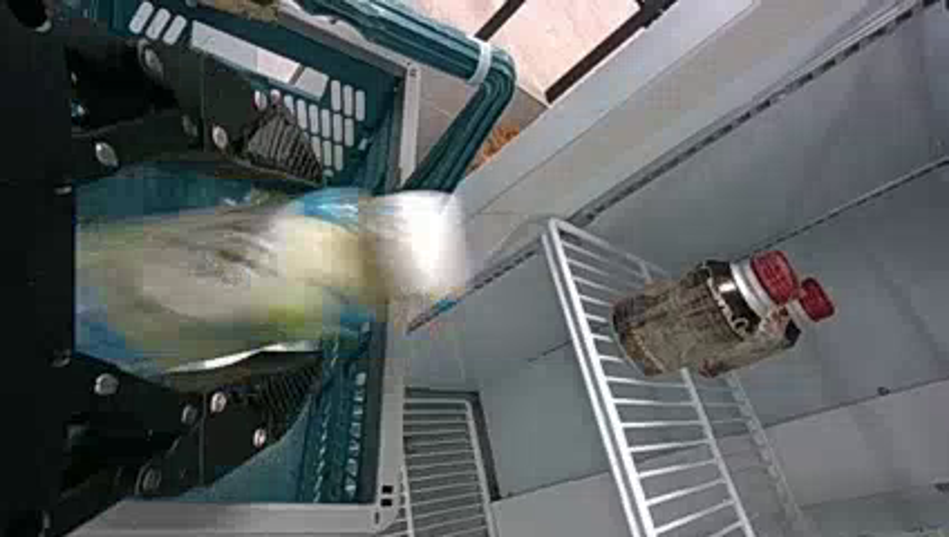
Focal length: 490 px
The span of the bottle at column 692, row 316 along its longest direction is twelve centimetres.
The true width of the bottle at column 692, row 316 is six centimetres.
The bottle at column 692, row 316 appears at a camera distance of thirty-five centimetres.
